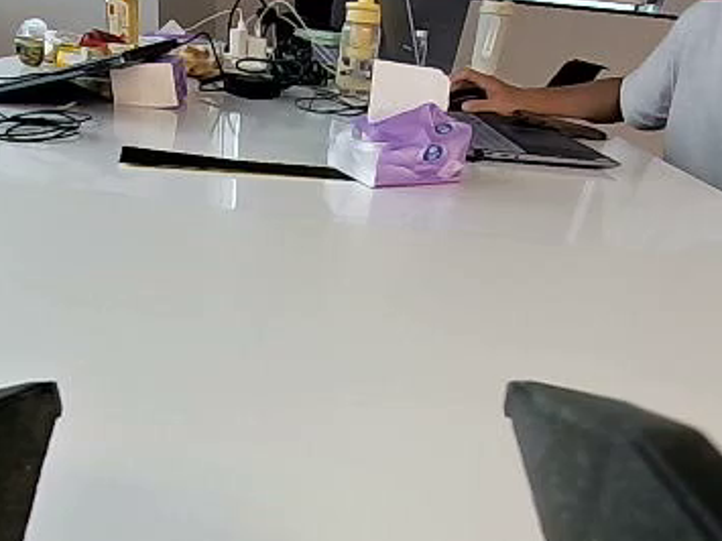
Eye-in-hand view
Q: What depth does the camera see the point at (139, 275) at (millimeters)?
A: The depth is 379 millimeters.
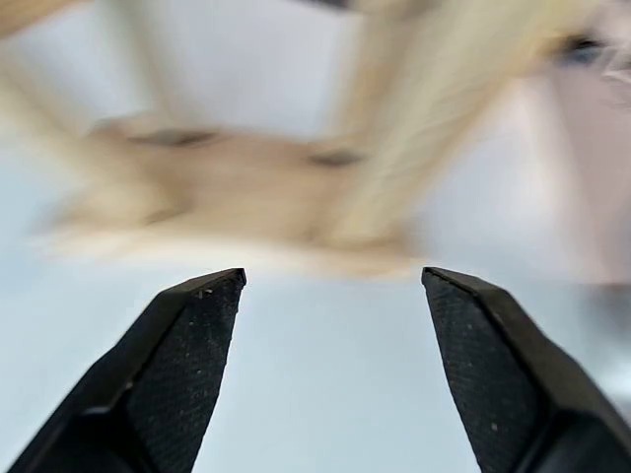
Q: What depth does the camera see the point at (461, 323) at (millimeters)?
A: The depth is 74 millimeters.
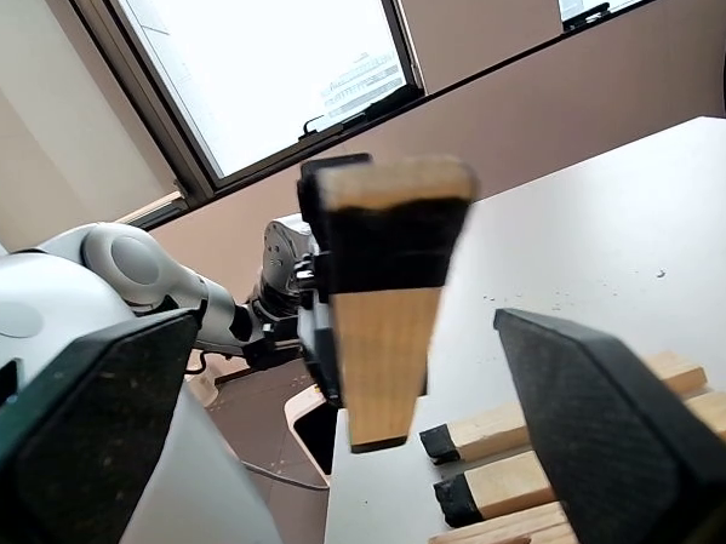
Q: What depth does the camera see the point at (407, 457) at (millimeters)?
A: The depth is 354 millimeters.
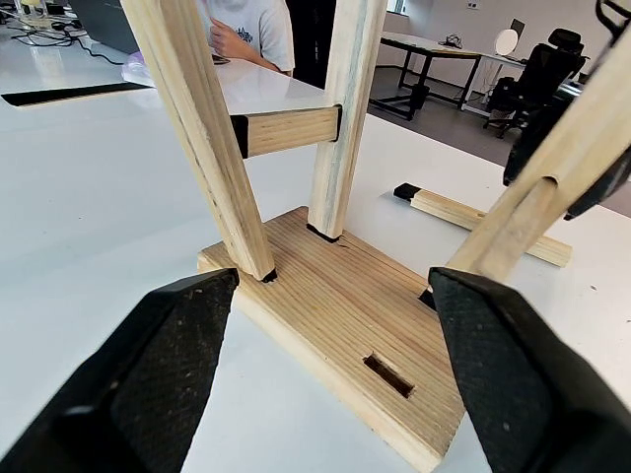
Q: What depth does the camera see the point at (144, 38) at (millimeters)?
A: The depth is 118 millimeters.
